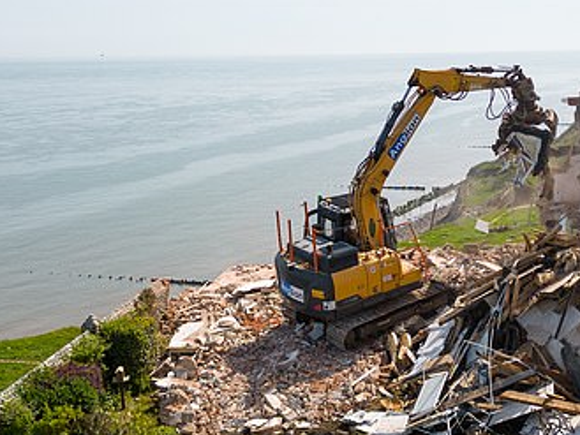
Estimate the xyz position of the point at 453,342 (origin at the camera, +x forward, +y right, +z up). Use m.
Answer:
(17.40, 3.66, -2.80)

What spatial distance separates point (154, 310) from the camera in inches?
851

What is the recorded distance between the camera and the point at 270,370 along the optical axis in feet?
59.7

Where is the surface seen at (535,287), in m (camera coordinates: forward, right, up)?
(17.27, 5.46, -1.57)

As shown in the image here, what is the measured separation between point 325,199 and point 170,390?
6218 mm

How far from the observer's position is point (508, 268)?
18.5 meters

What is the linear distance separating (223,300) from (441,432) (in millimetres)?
9564

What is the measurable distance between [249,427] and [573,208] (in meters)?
13.8

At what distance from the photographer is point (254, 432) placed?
1579 centimetres

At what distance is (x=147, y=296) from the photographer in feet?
71.5

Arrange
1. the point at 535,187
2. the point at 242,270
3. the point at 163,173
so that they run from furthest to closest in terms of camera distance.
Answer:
the point at 163,173
the point at 535,187
the point at 242,270

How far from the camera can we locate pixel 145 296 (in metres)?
21.8

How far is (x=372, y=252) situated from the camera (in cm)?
1937

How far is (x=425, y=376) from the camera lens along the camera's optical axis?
16708mm

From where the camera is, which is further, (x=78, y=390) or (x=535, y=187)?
(x=535, y=187)

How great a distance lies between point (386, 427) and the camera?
50.0 feet

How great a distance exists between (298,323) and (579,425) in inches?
303

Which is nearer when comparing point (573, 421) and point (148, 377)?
point (573, 421)

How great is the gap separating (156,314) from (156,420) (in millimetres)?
5389

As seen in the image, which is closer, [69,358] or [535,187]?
[69,358]

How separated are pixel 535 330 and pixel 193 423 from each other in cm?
749

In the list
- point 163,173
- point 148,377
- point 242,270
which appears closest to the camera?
point 148,377

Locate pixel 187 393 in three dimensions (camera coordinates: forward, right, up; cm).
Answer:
(1725, -222, -385)
